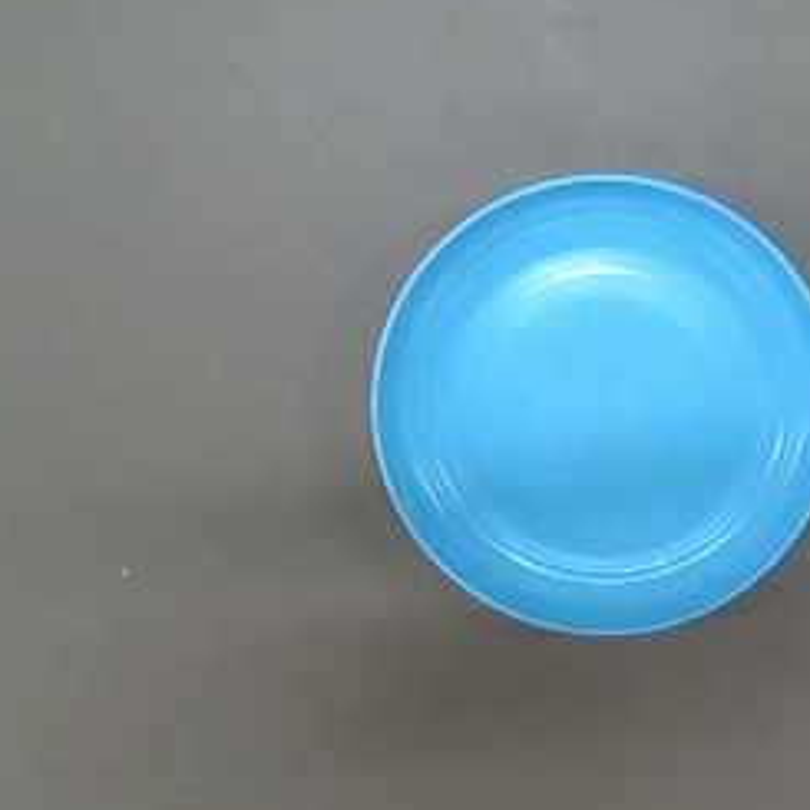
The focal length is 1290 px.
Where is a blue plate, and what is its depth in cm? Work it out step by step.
Position in the image: (603, 405)
Opposite edges: (606, 176), (606, 633)
Span in the image = 633 - 176 = 457 px
Real span ≈ 19.6 cm
Distance = focal length * real span / span in the image = 1290 * 19.6 / 457 = 55.3 cm
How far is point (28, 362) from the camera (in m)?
0.570
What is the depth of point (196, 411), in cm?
57.2
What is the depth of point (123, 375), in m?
0.570
